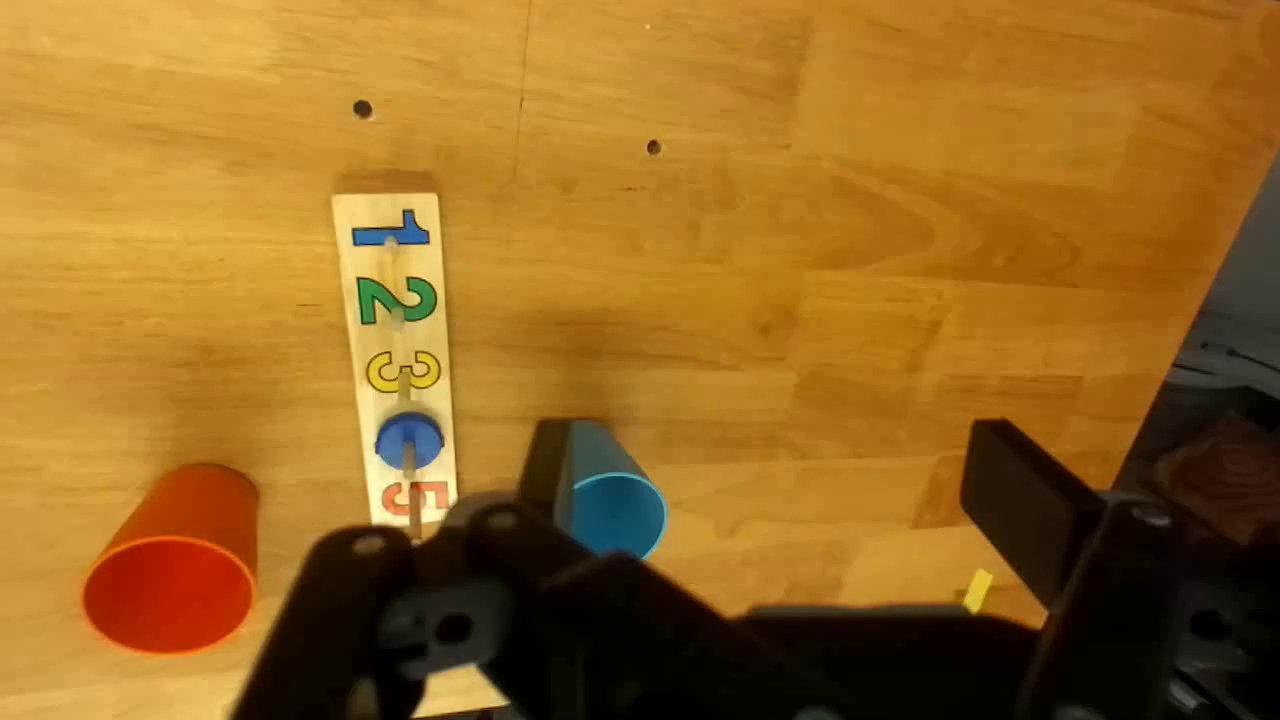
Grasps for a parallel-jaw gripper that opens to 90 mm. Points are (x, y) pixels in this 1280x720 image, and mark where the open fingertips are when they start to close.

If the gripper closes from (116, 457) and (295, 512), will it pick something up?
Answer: No

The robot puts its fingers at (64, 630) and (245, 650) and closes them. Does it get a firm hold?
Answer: No

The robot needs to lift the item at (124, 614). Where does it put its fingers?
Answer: [[87, 546], [273, 579]]

